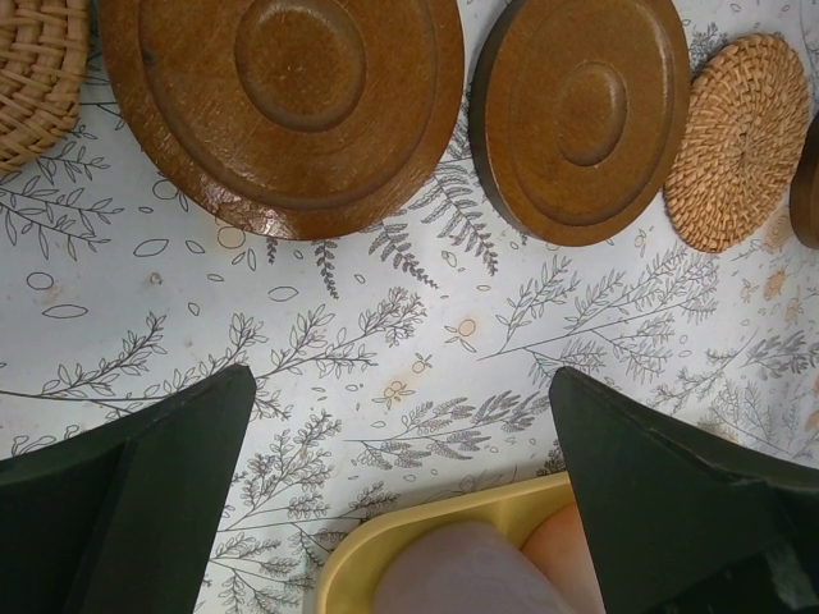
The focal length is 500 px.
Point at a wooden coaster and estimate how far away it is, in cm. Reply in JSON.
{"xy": [300, 115], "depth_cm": 15.6}
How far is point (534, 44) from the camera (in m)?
0.180
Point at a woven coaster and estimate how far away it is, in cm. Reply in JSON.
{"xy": [737, 156], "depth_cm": 25.5}
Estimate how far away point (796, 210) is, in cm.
29.7
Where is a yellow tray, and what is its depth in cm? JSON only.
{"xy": [516, 508], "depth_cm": 27.1}
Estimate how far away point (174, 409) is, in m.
0.105
